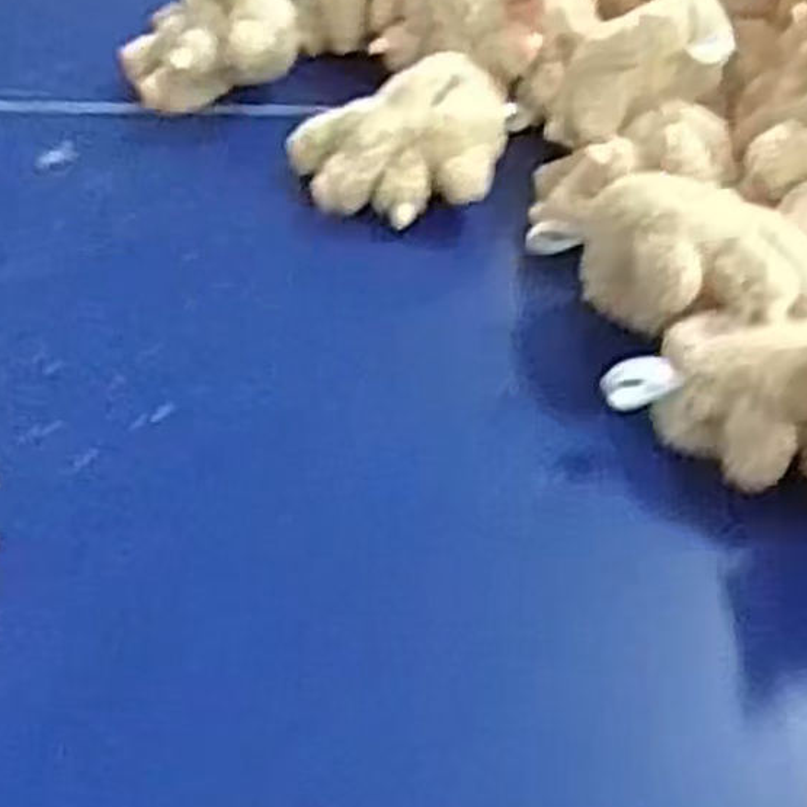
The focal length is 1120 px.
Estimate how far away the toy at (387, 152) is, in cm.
64.3
